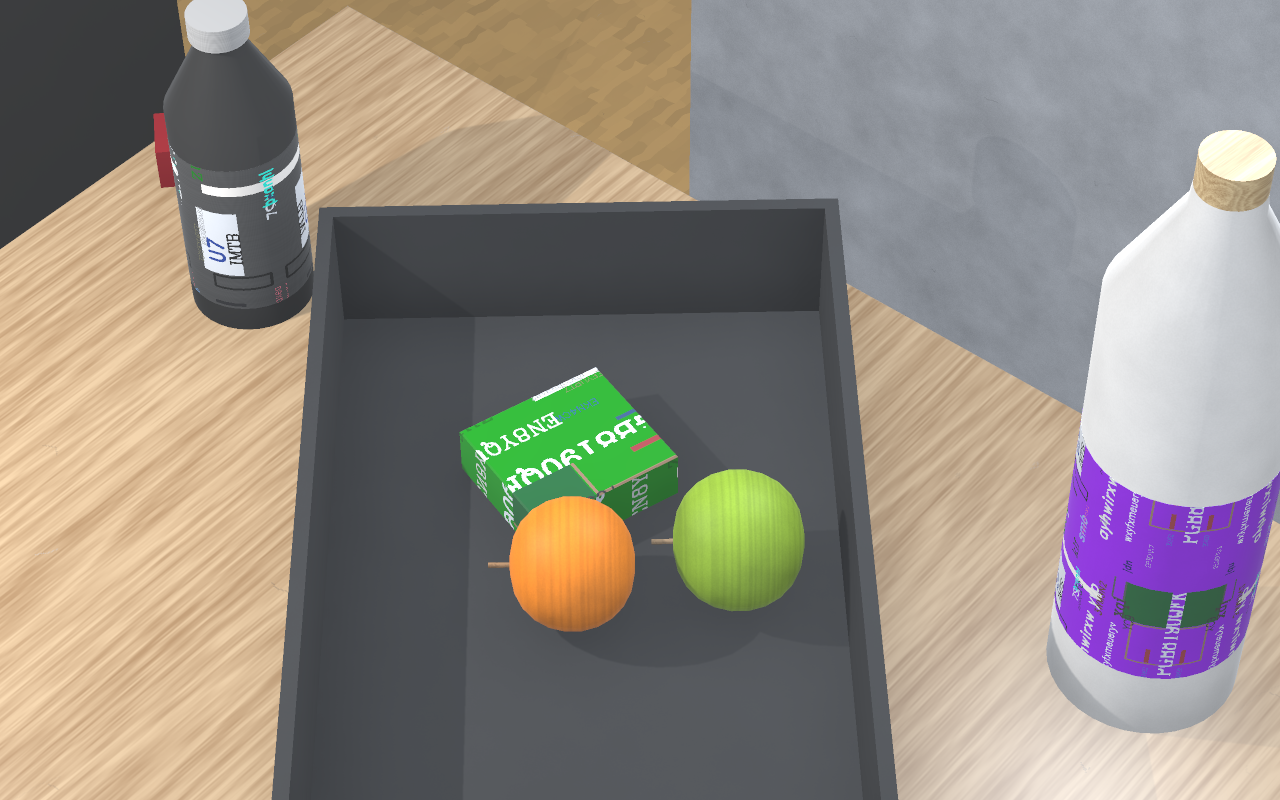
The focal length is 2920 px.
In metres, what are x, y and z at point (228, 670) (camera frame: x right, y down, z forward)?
(-0.191, 0.125, 1.356)

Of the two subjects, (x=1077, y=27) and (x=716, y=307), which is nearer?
(x=716, y=307)

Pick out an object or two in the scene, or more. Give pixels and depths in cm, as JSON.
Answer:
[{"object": "bottle", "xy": [1175, 455], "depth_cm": 119.6}]

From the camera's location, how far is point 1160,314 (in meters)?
1.16

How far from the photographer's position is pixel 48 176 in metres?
1.82

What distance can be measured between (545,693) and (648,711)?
4.8 cm

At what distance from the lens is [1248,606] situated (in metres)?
1.29

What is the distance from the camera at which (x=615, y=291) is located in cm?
150.1

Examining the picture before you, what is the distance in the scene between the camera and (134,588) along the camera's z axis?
1390mm

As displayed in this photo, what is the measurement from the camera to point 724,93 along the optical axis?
6.752 ft

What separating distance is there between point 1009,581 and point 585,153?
1.213ft

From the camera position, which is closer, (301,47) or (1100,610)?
(1100,610)

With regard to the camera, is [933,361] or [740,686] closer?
[740,686]

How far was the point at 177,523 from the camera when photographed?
1419 millimetres

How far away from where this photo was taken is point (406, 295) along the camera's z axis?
4.919 ft

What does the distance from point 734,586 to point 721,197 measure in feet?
2.72

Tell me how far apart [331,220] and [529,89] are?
1.21 metres

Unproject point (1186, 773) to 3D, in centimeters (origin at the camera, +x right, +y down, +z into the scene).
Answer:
(24.5, 16.8, 131.3)
